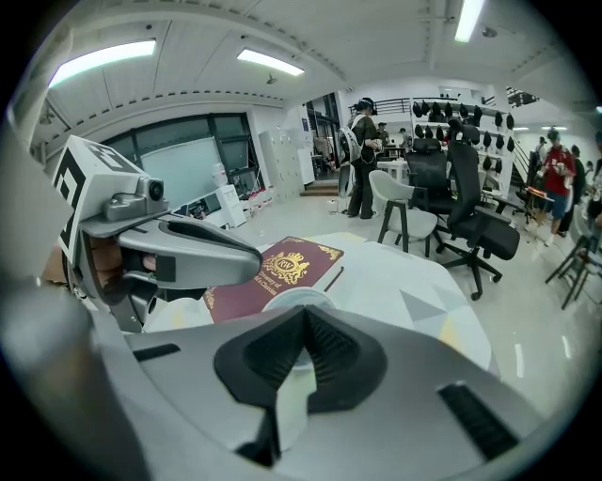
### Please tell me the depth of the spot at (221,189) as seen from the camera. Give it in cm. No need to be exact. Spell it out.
Two hundred thirty-six centimetres.

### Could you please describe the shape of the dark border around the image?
Roughly circular, like a fisheye vignette

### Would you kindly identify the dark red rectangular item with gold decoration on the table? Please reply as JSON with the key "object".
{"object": "book"}

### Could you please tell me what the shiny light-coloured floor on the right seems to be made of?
It seems to be made of smooth, polished tile or a similar glossy coating.

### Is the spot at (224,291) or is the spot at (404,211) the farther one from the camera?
The spot at (404,211).

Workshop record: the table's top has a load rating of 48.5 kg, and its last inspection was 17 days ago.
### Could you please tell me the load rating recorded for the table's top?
48.5 kg

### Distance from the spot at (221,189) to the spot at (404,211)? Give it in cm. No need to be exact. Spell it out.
Two hundred eighty centimetres.

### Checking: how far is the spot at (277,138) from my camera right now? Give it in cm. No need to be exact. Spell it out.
Two hundred ninety-four centimetres.

